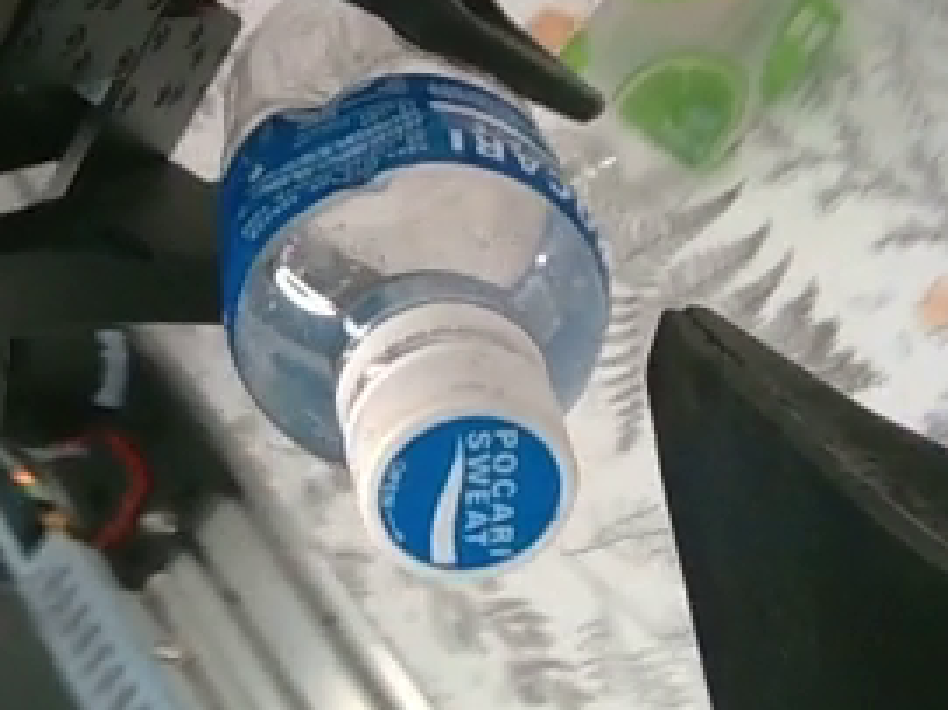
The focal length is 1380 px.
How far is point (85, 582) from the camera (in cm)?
60.0
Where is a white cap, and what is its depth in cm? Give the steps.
Pixel: (449, 410)
Edge pixels: (424, 305), (488, 574)
Apparent size = sqrt((488 - 424)^2 + (574 - 305)^2) = 277 px
Physical size ≈ 3.8 cm
Distance = focal length * physical size / apparent size = 1380 * 3.8 / 277 = 18.9 cm
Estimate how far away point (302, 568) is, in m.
0.536
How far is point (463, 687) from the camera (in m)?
0.481
